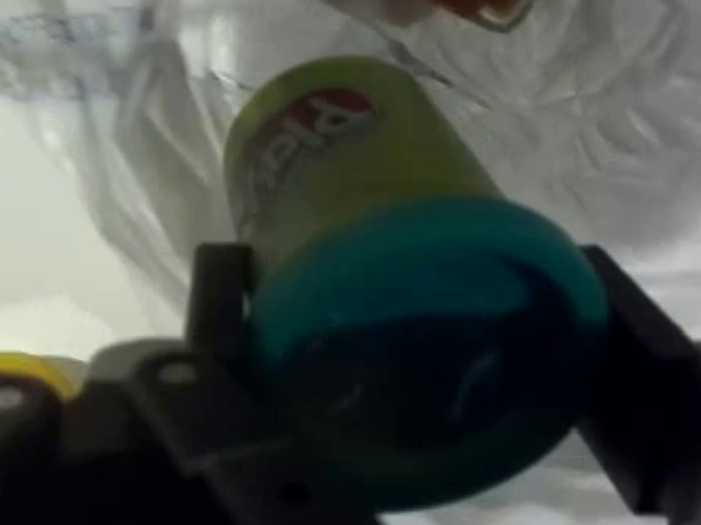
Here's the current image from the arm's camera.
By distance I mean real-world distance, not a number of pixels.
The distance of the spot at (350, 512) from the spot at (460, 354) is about six centimetres.
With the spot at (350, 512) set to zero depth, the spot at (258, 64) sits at seventeen centimetres.
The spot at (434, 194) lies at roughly fifteen centimetres from the camera.
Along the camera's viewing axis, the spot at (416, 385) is sixteen centimetres out.
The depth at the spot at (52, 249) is thirty centimetres.
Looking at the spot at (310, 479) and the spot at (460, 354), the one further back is the spot at (460, 354).
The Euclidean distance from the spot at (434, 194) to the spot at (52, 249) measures eighteen centimetres.
